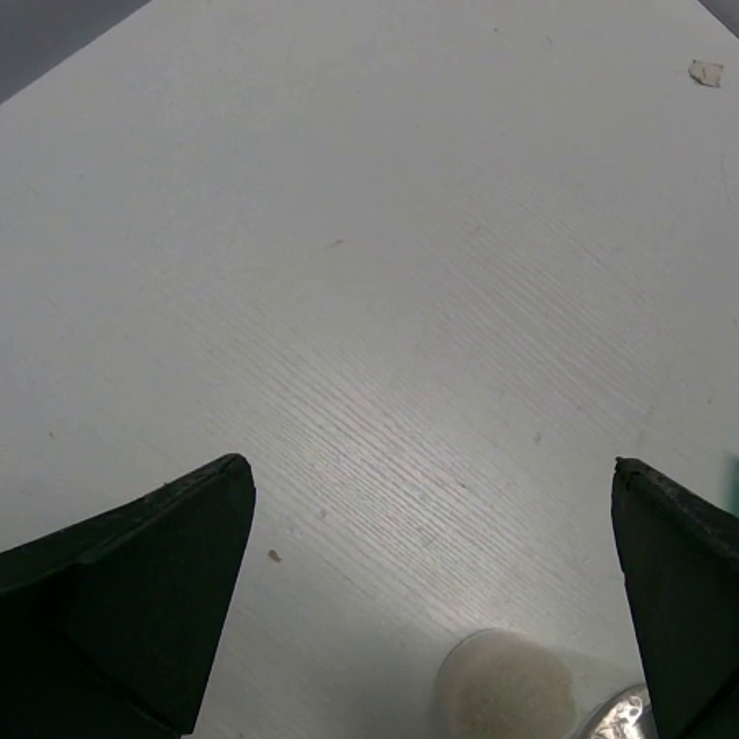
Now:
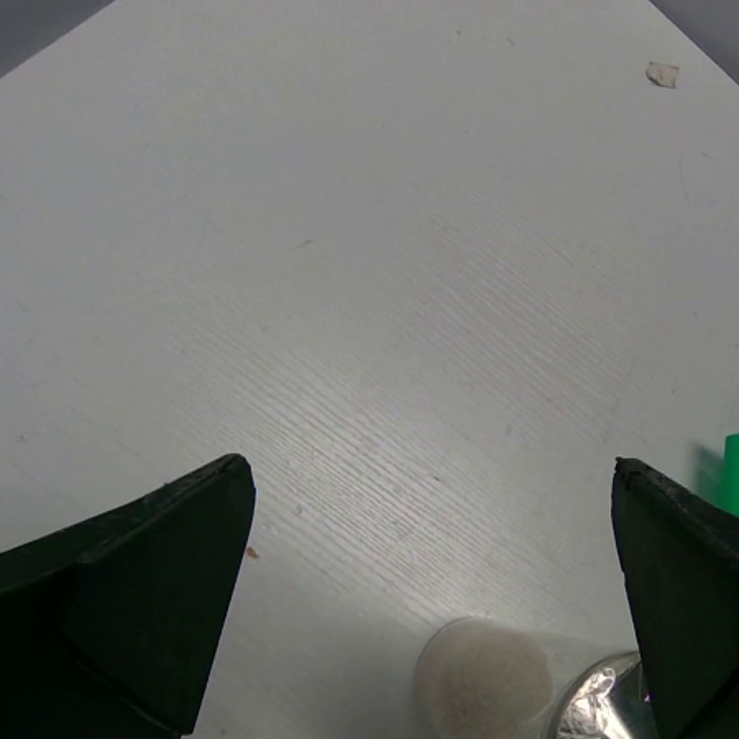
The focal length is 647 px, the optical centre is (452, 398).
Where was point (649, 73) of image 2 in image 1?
[692, 71]
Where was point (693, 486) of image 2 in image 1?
[723, 498]
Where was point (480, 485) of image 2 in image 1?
[507, 493]
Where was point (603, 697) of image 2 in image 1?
[629, 727]
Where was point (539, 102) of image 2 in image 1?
[577, 101]
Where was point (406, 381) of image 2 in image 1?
[434, 386]
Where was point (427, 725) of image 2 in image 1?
[447, 737]
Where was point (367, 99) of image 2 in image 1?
[401, 98]
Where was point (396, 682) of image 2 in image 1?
[416, 692]
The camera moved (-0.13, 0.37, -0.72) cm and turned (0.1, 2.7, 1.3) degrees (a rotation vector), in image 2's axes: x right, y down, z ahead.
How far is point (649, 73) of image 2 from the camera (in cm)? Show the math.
Match in image 1: (692, 71)
Lens distortion: small
With the camera's turn undone = (692, 71) rotated by (-0.1, -2.7, -1.3) degrees = (650, 73)
Shift in x = 650 - 649 = 1 px, too small to triangulate
Estimated depth ≈ 47.5 cm
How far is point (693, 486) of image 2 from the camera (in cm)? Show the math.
Match in image 1: (723, 498)
Lens distortion: small
With the camera's turn undone = (723, 498) rotated by (-0.1, -2.7, -1.3) degrees = (690, 492)
Shift in y = 492 - 486 = 6 px, too small to triangulate
Estimated depth ≈ 40.3 cm
